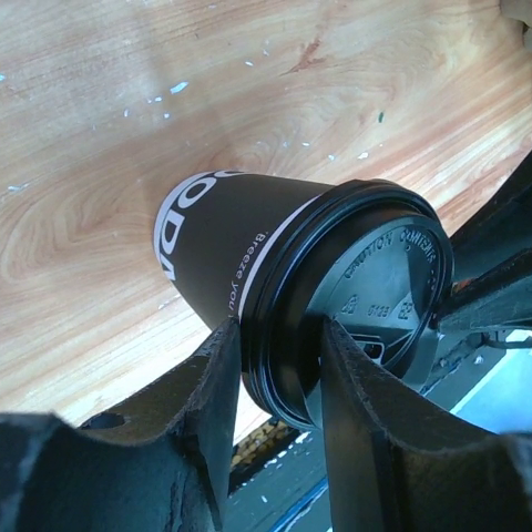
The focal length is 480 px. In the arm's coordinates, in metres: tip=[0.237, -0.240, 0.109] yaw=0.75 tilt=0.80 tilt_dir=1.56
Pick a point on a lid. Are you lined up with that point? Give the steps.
Lid: pixel (370, 289)
Where the gripper would land if it went straight down: (280, 326)
Error right in the image ≈ 0.024 m
Error up in the image ≈ 0.011 m
Image right, in the arm's axes = (cos(yaw), sin(yaw)) = (cos(0.75), sin(0.75)) = (0.732, 0.682)
Image up, in the arm's axes = (-sin(yaw), cos(yaw)) = (-0.682, 0.732)
Move = error right × image right + error up × image up = 0.024 × (0.732, 0.682) + 0.011 × (-0.682, 0.732) = (0.010, 0.024) m
Goal = tip + move = (0.237, -0.240) + (0.010, 0.024) = (0.247, -0.216) m
Distance to move = √(0.010² + 0.024²) = 0.026 m
Lined up (within 0.02 m)? 0.026 ≥ 0.02, so no
